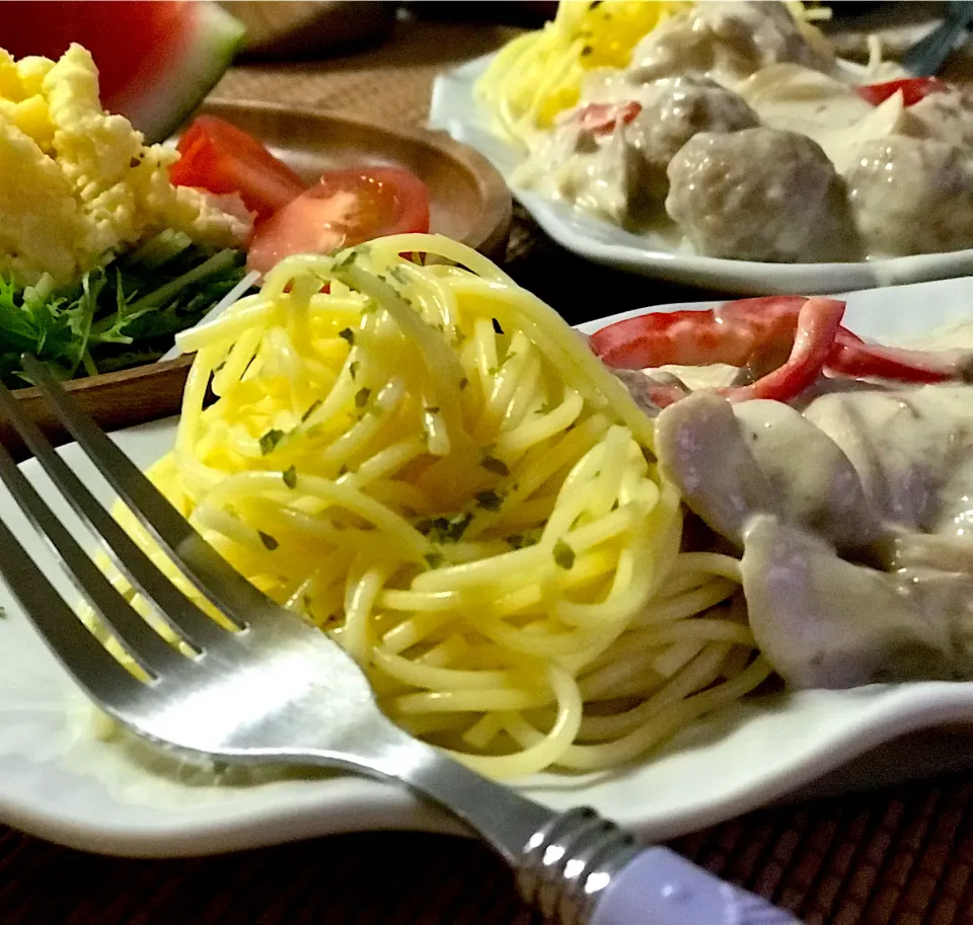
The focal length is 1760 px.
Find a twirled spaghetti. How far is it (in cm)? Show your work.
Location: (458, 509)
Edges: (230, 311), (691, 716)
Size in the image = √((691 − 230)² + (716 − 311)²) = 614 px
Actual size ≈ 8.7 cm
Distance = focal length × actual size / size in the image = 1760 × 8.7 / 614 = 24.9 cm
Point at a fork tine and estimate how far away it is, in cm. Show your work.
Location: (156, 511)
Edges: (22, 359), (274, 622)
Size in the image = √((274 − 22)² + (622 − 359)²) = 364 px
Actual size ≈ 5.1 cm
Distance = focal length × actual size / size in the image = 1760 × 5.1 / 364 = 24.7 cm
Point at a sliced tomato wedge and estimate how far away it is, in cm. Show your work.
Location: (343, 214)
Edges: (251, 244), (424, 187)
Size in the image = √((424 − 251)² + (244 − 187)²) = 182 px
Actual size ≈ 4.0 cm
Distance = focal length × actual size / size in the image = 1760 × 4.0 / 182 = 38.7 cm
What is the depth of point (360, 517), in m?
0.248
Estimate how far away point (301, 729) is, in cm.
22.1
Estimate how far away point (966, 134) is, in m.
0.393
